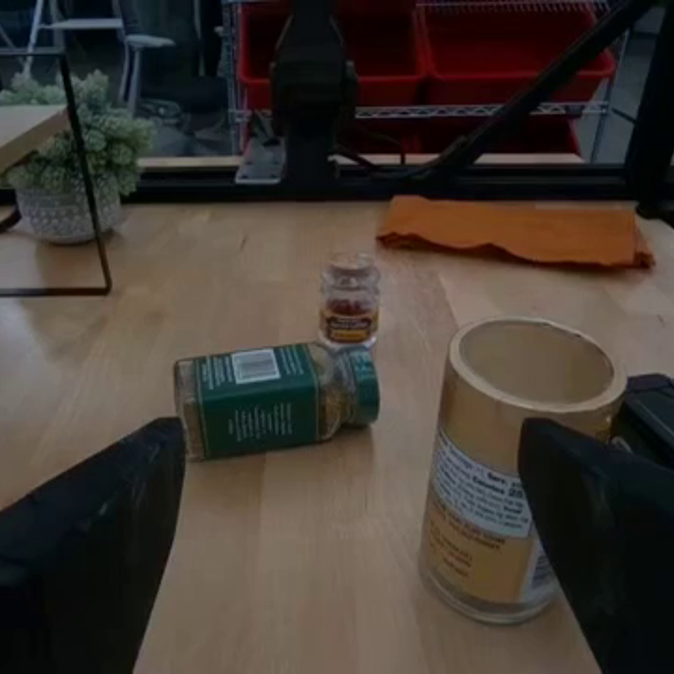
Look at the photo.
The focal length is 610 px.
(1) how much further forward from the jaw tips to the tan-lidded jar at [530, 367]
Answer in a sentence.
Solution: Ignoring sideways offset, the tan-lidded jar at [530, 367] is ahead of the fingertips along the approach axis by 113 millimetres.
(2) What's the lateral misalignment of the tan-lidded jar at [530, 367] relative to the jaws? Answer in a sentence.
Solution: The lateral move that lines the hand up with the tan-lidded jar at [530, 367] is 76 millimetres to the right.
